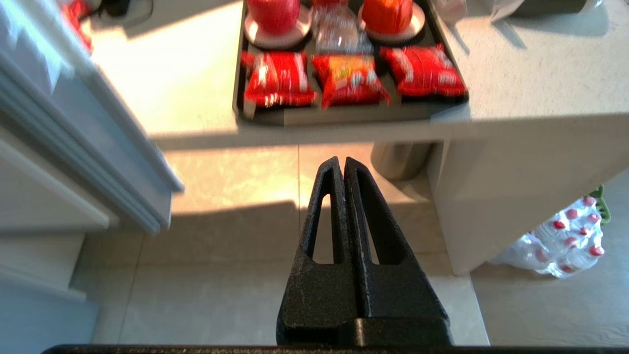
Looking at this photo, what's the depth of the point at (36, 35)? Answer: 0.213 meters
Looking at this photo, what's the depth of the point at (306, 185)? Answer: 1.362 meters
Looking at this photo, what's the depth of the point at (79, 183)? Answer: 0.287 meters
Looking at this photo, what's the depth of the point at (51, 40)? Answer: 0.223 meters
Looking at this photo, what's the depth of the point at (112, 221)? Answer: 0.363 meters
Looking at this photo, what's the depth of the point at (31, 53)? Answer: 0.209 meters
